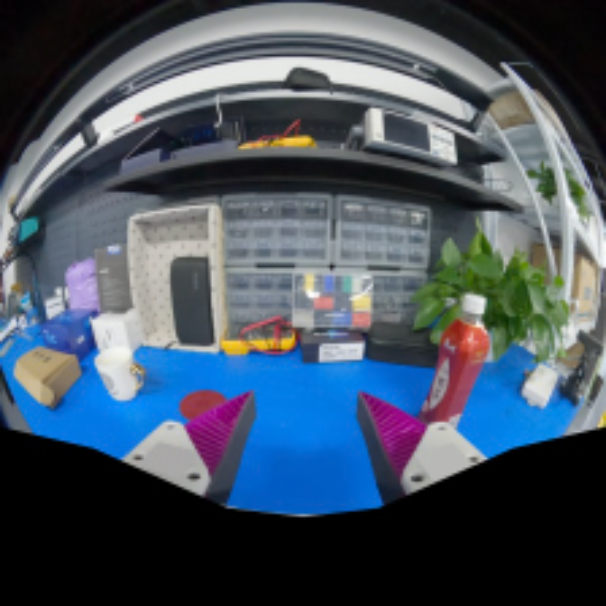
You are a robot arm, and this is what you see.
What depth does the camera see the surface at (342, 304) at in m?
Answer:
roughly 0.565 m
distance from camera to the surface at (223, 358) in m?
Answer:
roughly 0.523 m
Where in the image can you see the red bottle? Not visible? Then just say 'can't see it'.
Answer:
(461, 361)
